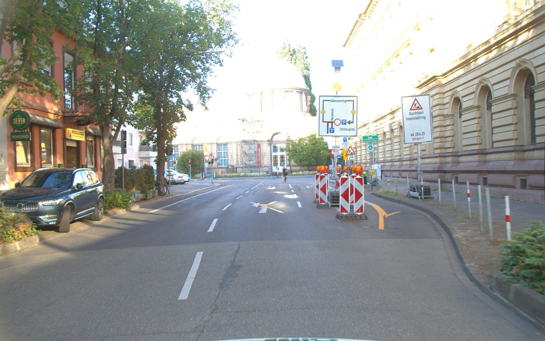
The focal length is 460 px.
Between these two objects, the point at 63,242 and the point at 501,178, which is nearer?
the point at 63,242

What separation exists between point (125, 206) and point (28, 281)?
12.6 meters

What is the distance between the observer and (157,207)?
21.1m

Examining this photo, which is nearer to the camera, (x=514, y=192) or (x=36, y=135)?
(x=514, y=192)

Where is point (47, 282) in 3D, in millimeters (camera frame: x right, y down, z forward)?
(-3425, 1632, 6851)

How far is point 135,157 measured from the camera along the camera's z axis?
1940 inches

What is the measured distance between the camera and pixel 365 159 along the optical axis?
5060cm

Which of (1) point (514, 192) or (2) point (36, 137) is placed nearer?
(1) point (514, 192)

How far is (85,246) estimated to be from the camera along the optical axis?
9964 mm

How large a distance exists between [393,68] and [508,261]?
114 feet

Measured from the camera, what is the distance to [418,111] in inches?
785

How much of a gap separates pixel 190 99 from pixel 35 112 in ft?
30.2

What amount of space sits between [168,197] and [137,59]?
894cm

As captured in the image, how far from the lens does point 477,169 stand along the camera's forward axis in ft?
64.0

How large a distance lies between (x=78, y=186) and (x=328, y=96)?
989 cm

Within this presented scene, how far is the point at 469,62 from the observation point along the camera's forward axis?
2025cm

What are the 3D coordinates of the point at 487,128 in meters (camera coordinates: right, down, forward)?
(9.04, -1.60, 19.70)

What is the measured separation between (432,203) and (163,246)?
1095cm

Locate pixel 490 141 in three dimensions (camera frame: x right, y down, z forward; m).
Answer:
(9.16, -1.05, 19.64)

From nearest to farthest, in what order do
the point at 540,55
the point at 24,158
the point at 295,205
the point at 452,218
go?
the point at 452,218
the point at 540,55
the point at 295,205
the point at 24,158

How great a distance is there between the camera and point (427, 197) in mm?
19081

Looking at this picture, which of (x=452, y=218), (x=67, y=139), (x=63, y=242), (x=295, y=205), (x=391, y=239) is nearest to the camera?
(x=391, y=239)

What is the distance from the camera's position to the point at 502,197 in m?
17.1
